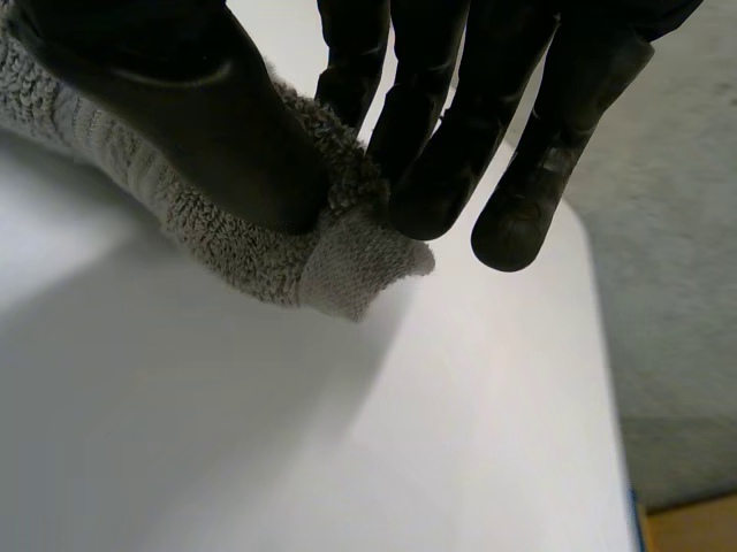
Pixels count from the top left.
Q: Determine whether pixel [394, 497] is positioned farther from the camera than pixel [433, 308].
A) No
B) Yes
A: A
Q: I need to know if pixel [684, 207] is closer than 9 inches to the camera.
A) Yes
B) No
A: B
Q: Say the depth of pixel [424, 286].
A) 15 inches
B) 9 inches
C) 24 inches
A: B
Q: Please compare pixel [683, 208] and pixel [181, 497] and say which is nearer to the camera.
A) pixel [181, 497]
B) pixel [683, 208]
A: A
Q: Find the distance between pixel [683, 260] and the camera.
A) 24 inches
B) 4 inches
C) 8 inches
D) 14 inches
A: A
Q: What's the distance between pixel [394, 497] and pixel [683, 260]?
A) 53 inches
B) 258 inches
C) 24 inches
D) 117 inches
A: C
